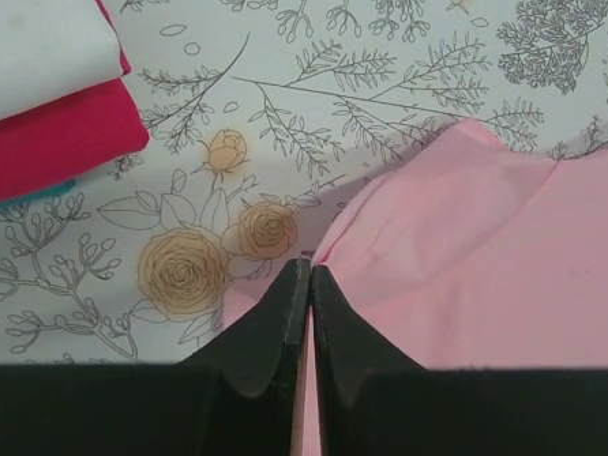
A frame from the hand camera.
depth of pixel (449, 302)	0.26 m
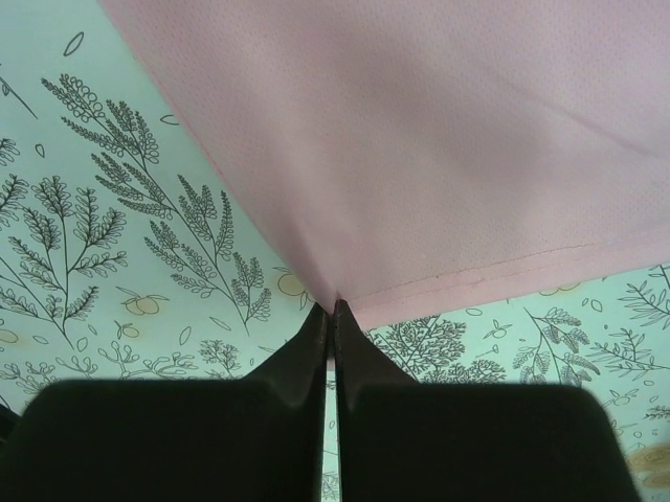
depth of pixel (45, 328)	0.17 m
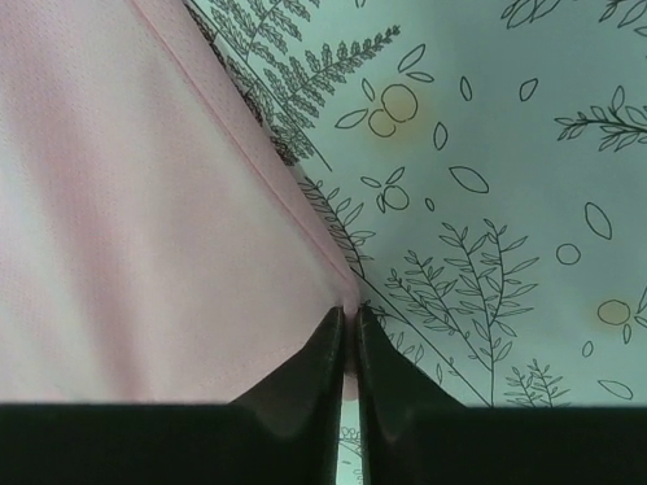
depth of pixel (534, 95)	0.11 m
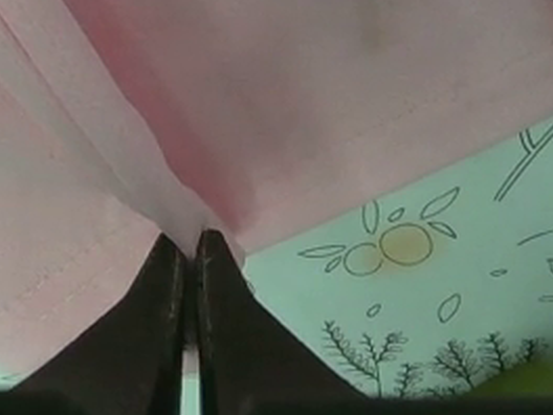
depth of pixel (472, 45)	0.15 m
